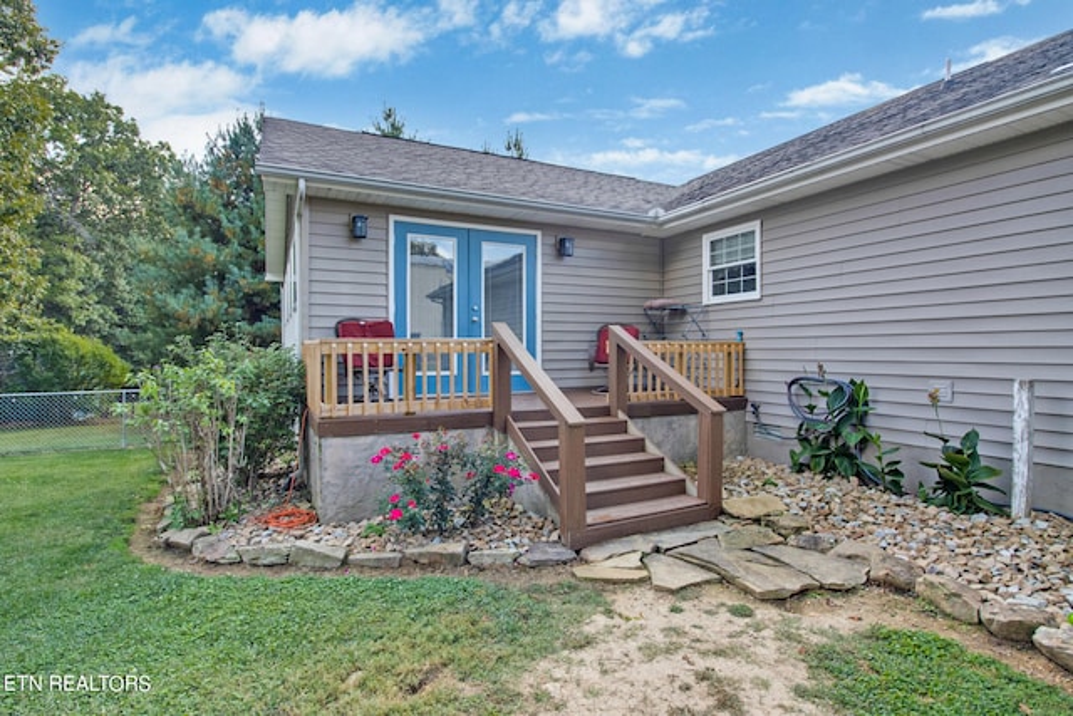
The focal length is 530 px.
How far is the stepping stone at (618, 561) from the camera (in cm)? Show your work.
Edge pixels: (594, 563), (642, 555)
True size ≈ 31.3 cm
Size in pixels = √((642 - 594)² + (563 - 555)²) = 49 px
Depth = focal length × true size / size in pixels = 530 × 31.3 / 49 = 338.6 cm
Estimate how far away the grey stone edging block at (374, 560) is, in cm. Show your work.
Edge pixels: (347, 560), (401, 560)
True size ≈ 34.7 cm
Size in pixels = 401 - 347 = 54 px
Depth = focal length × true size / size in pixels = 530 × 34.7 / 54 = 340.6 cm
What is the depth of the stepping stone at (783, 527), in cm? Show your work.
Edge pixels: (763, 524), (808, 518)
True size ≈ 34.1 cm
Size in pixels = √((808 - 763)² + (524 - 518)²) = 45 px
Depth = focal length × true size / size in pixels = 530 × 34.1 / 45 = 401.6 cm
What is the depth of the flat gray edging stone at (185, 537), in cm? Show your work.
Edge pixels: (160, 536), (210, 532)
True size ≈ 36.0 cm
Size in pixels = √((210 - 160)² + (536 - 532)²) = 50 px
Depth = focal length × true size / size in pixels = 530 × 36.0 / 50 = 381.6 cm
